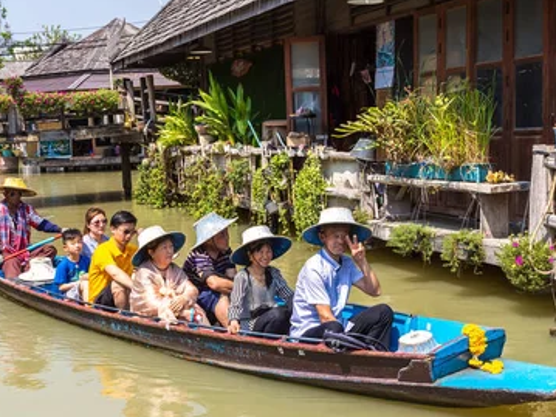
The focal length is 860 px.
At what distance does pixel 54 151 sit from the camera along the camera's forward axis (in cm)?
3373

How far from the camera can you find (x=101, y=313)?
806cm

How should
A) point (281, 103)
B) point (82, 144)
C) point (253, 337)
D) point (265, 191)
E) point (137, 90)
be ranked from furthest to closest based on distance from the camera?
point (82, 144) > point (137, 90) > point (281, 103) > point (265, 191) > point (253, 337)

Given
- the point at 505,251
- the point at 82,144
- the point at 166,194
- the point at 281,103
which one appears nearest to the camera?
the point at 505,251

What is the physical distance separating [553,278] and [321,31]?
712 cm

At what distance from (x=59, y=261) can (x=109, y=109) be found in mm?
19182

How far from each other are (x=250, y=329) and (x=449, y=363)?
1.81m

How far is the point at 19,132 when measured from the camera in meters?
20.0

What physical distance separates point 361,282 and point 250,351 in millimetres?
1013

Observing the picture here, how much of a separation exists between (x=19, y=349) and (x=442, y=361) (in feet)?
14.4

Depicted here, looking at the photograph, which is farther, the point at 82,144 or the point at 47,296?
the point at 82,144

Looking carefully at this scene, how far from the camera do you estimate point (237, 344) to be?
6.68 metres

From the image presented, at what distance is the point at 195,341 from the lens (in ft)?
23.2

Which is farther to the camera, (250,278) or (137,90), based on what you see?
(137,90)

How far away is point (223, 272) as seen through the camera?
7.43m

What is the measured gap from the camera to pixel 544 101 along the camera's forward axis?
930 cm

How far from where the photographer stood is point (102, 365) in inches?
297

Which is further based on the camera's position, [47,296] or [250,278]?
[47,296]

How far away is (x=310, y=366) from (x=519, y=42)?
16.9 feet

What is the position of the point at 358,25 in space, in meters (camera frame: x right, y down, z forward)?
(1.18, -2.68, 12.66)

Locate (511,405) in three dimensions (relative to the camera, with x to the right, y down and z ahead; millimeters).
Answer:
(1561, 1315, 5788)

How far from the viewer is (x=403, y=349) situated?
5927mm

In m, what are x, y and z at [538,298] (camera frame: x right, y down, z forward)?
(2.61, 0.90, 8.70)
